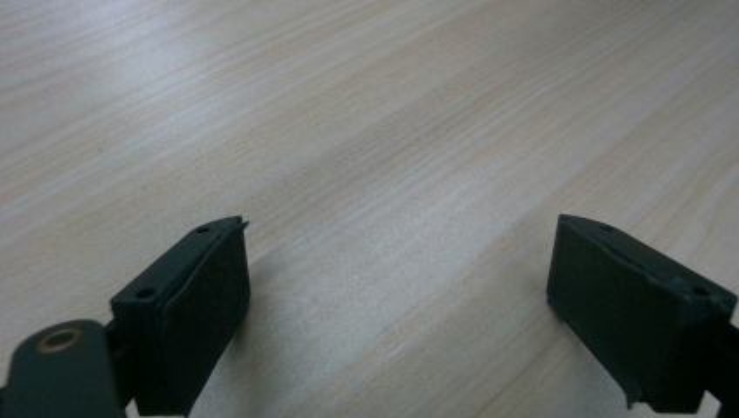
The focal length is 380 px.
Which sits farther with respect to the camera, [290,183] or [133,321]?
[290,183]

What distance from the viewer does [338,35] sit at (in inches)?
6.24

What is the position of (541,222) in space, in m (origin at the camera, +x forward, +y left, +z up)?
(0.114, -0.053, -0.004)

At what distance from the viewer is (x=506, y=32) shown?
0.528 feet

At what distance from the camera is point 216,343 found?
7.5cm

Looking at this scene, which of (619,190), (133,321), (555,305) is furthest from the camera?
(619,190)

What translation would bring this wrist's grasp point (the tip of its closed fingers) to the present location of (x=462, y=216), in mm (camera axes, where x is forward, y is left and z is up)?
(2, -18, 4)

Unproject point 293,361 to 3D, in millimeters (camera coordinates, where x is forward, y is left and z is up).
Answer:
(95, 19, -39)

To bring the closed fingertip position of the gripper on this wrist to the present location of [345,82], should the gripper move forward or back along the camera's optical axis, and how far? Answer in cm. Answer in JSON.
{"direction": "forward", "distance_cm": 3.2}

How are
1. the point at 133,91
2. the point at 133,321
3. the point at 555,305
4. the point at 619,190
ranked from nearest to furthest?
1. the point at 133,321
2. the point at 555,305
3. the point at 619,190
4. the point at 133,91

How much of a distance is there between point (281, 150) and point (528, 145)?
0.278 feet

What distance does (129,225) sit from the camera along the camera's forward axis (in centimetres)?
11.3

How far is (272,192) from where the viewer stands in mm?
119

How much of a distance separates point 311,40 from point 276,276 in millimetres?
102

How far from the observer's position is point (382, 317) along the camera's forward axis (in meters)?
0.10

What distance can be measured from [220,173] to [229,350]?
0.06 m

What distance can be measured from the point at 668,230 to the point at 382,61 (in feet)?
0.37

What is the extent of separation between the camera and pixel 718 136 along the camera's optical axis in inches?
5.22

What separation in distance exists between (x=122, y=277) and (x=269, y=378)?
0.05 meters

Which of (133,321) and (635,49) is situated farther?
(635,49)

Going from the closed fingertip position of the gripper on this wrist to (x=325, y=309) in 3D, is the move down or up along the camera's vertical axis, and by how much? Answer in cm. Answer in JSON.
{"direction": "down", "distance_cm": 2.1}

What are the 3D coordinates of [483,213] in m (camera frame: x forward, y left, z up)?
(0.116, -0.036, -0.002)

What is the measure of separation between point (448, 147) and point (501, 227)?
0.03 m

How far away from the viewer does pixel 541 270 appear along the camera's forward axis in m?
0.11

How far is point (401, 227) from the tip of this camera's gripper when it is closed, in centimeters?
0.1

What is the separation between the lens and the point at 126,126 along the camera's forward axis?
5.24 inches

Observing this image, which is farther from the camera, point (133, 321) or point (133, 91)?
point (133, 91)
